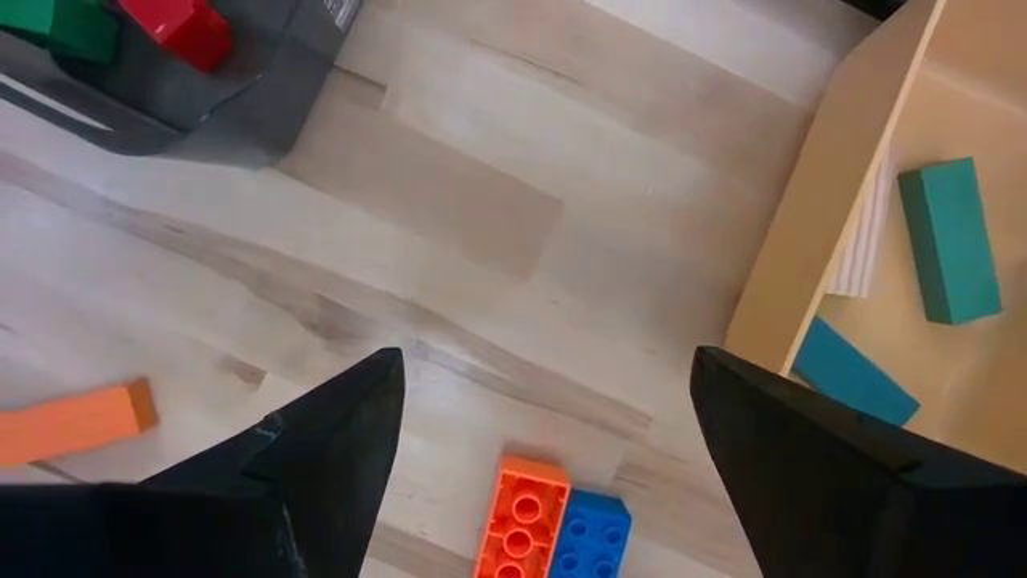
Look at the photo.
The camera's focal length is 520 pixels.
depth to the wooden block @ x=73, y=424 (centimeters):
23
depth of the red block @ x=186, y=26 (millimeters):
206
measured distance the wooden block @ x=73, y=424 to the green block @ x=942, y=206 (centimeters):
40
